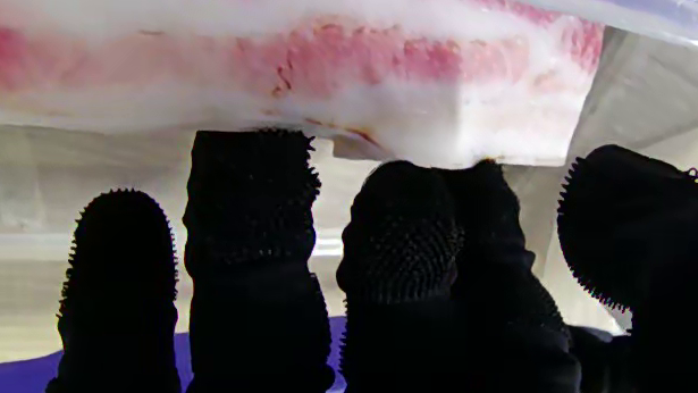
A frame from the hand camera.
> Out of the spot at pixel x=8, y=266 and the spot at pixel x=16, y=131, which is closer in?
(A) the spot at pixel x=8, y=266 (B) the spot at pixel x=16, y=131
(B)
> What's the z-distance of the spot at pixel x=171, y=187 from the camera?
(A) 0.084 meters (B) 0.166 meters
(B)
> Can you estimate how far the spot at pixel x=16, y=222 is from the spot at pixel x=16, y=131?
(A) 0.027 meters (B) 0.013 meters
(A)
